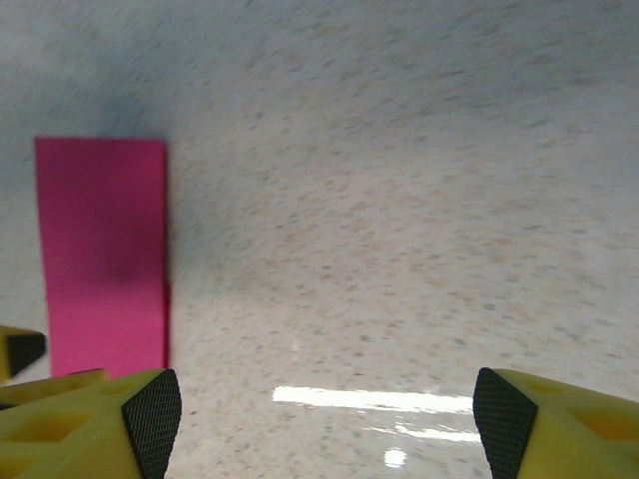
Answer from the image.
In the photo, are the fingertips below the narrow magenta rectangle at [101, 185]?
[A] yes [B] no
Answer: [A] yes
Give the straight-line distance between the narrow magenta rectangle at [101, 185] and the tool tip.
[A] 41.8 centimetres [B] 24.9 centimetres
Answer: [B] 24.9 centimetres
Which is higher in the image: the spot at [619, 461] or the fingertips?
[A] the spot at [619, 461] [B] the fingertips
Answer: [B] the fingertips
